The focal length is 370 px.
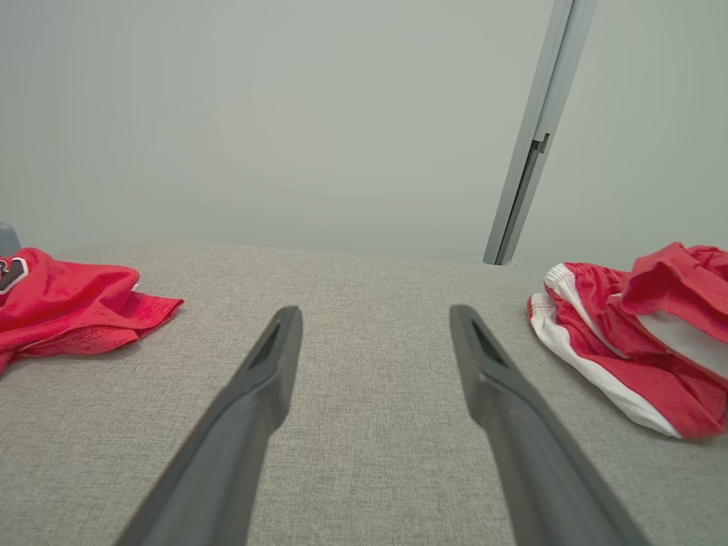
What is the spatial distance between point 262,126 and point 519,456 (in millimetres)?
696

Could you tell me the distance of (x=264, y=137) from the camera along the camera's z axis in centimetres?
67.1

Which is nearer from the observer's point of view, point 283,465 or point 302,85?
point 283,465

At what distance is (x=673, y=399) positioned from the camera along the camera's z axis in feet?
0.72

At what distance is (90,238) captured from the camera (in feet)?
2.49

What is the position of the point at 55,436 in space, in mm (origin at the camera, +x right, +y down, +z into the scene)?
(-172, 91, 205)

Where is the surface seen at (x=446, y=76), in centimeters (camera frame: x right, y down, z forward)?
(13.8, -32.8, 62.3)

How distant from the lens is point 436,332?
0.31 m

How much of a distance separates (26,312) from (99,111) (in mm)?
537

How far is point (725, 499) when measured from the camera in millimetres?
189

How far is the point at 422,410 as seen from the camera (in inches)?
9.19

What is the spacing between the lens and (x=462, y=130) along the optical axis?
26.07 inches

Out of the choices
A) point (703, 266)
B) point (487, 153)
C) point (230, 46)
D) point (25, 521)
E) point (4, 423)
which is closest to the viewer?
point (25, 521)

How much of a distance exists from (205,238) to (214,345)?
53.7 centimetres

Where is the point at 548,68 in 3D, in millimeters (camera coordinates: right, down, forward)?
(314, -348, 618)

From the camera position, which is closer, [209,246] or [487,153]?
[209,246]

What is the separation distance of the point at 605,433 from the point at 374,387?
154 mm

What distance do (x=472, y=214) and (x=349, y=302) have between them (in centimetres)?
47.9

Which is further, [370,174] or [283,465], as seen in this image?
[370,174]

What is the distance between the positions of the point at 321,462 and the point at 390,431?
4.4cm

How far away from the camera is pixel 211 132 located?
667 mm

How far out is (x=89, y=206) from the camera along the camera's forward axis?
728 millimetres

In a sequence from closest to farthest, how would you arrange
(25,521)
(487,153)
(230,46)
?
(25,521)
(230,46)
(487,153)
